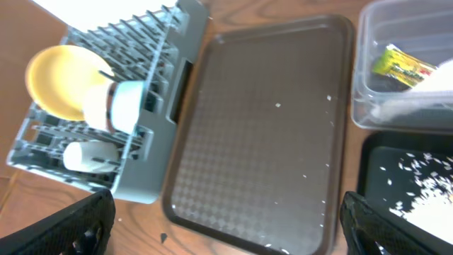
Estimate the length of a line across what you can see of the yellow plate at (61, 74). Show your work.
Real span ~ 17.7 cm
Edge pixels: (42, 108), (87, 50)
Span in the image = sqrt((87 - 42)**2 + (108 - 50)**2) = 73 px
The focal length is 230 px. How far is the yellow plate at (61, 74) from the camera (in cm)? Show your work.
Distance from the camera = focal length * real span / span in the image = 230 * 17.7 / 73 = 55.8 cm
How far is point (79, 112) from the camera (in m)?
0.571
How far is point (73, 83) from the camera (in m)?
0.570
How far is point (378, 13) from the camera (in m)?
0.276
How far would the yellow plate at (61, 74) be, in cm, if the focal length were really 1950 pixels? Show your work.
Distance from the camera = focal length * real span / span in the image = 1950 * 17.7 / 73 = 472.8 cm
